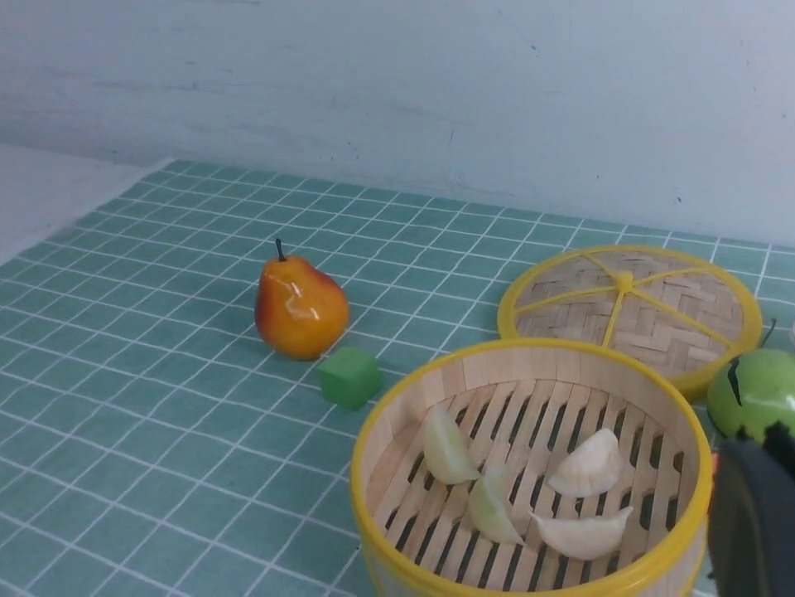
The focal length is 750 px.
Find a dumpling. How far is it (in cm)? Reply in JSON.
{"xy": [587, 473], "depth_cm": 47.6}
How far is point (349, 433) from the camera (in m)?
0.593
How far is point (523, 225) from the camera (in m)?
0.839
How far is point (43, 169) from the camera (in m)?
1.182
